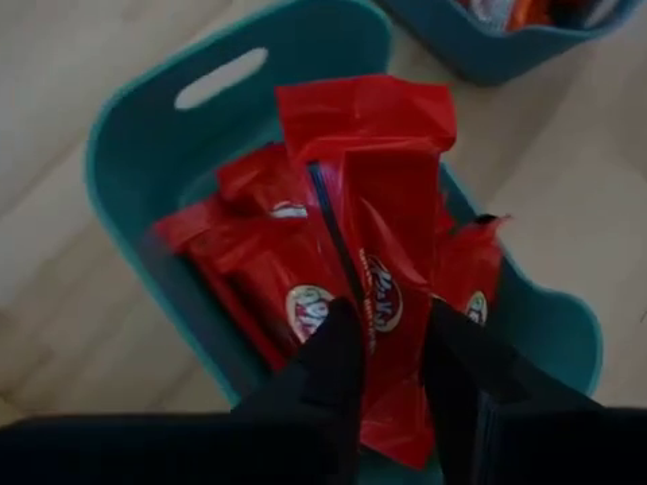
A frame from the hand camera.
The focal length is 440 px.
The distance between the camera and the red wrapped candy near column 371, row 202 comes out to 81 millimeters.
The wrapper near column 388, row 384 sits 93 millimeters from the camera.
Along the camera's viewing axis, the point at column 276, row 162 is 166 millimeters out.
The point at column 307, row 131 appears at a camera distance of 86 millimeters.
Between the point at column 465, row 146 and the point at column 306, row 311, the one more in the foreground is the point at column 306, row 311.
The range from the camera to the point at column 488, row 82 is 199 millimeters.
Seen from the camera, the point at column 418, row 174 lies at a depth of 80 millimeters.
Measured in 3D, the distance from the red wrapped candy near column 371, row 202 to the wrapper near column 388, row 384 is 40 millimeters.
